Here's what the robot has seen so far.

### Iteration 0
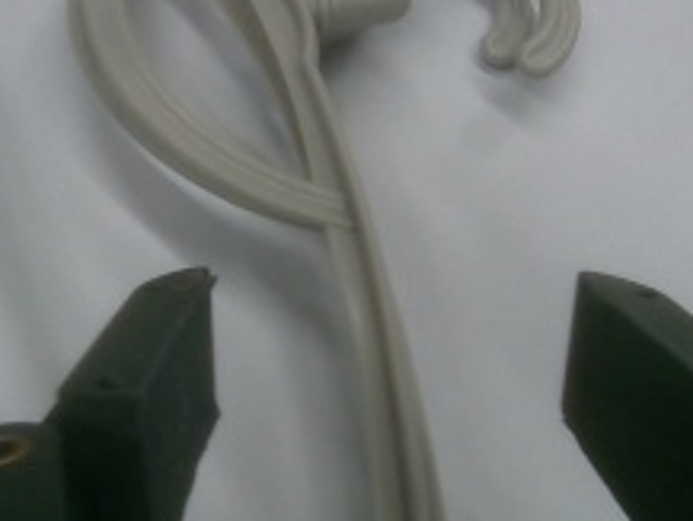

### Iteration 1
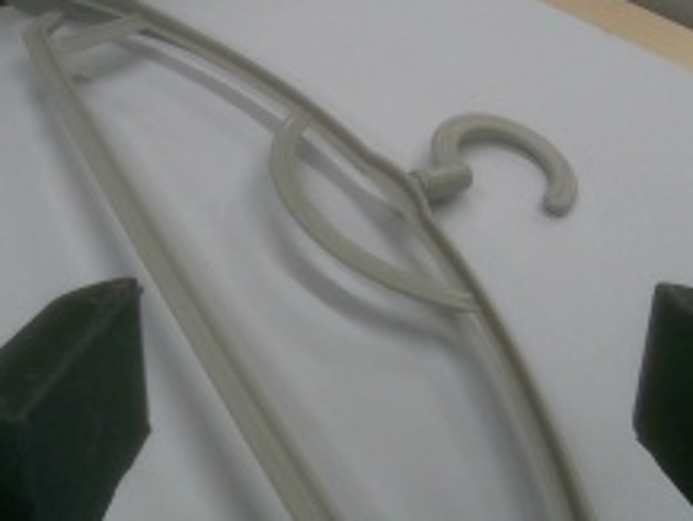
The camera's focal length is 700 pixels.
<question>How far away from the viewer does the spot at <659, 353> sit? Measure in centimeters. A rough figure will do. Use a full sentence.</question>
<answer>The z-distance from the camera to the spot at <659, 353> is 9 centimeters.</answer>
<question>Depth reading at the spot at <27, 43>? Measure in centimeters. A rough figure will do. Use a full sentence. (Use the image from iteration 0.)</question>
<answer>The estimated depth of the spot at <27, 43> from the camera is 19 centimeters.</answer>
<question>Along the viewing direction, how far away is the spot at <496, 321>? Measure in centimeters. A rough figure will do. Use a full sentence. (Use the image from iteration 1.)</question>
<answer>Relative to the camera, the spot at <496, 321> sits at a depth of 23 centimeters.</answer>
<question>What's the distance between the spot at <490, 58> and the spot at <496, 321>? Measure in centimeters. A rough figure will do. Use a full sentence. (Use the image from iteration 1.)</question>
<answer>A string stretched from the spot at <490, 58> to the spot at <496, 321> would measure 19 centimeters.</answer>
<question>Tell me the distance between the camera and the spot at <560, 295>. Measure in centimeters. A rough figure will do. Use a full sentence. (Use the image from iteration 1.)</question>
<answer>The camera sees the spot at <560, 295> at a depth of 26 centimeters.</answer>
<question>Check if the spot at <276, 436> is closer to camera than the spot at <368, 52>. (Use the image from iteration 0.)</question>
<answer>Yes</answer>
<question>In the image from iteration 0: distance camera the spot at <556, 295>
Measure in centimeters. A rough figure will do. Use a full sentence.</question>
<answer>From where the picture was taken, the spot at <556, 295> is about 18 centimeters away.</answer>
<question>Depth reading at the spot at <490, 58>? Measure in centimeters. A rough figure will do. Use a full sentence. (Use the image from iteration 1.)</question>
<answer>The z-distance from the camera to the spot at <490, 58> is 37 centimeters.</answer>
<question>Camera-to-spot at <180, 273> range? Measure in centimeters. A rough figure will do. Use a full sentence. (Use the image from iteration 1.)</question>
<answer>The z-distance from the camera to the spot at <180, 273> is 25 centimeters.</answer>
